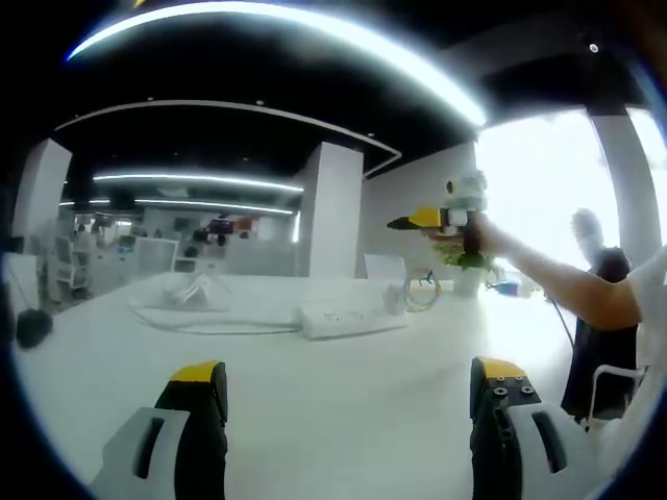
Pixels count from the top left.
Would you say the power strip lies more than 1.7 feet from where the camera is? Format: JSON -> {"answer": false}
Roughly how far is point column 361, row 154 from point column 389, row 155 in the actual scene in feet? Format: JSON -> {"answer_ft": 1.5}
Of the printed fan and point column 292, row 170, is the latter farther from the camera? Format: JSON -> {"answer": null}
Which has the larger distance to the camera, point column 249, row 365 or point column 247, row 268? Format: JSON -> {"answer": "point column 247, row 268"}
